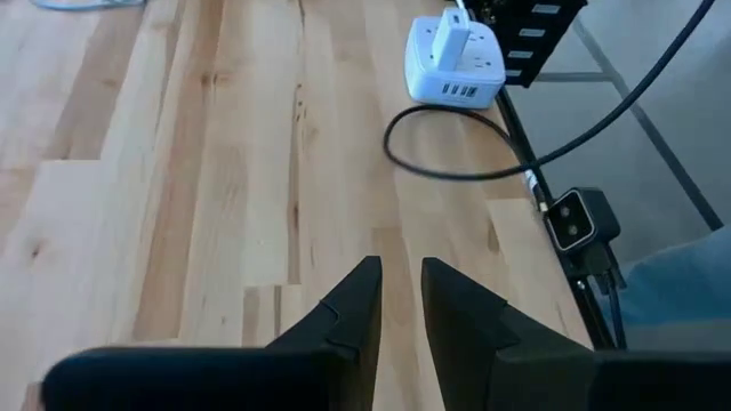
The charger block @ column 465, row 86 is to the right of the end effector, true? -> yes
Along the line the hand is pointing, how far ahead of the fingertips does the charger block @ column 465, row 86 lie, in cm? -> 31.4 centimeters
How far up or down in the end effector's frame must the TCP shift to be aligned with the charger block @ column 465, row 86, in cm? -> 4.4 centimeters up
